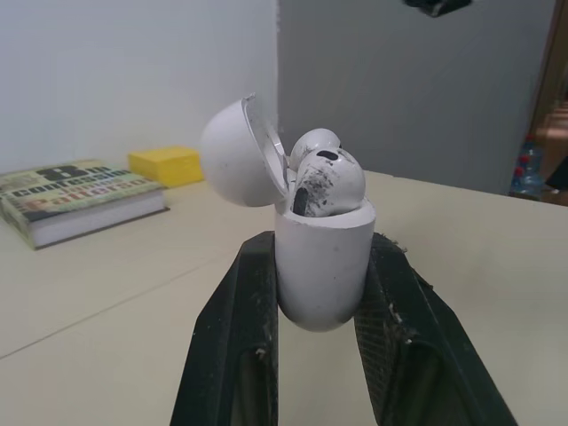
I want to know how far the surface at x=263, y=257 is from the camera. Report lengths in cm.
About 7.4cm.
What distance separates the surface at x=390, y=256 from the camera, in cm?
About 7.3cm from the camera.
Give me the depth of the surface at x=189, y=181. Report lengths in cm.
About 57.7cm.
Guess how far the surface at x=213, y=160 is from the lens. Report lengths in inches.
Close to 2.5in.
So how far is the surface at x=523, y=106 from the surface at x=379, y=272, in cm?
It comes to 66.3cm.
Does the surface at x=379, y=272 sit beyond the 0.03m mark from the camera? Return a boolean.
true
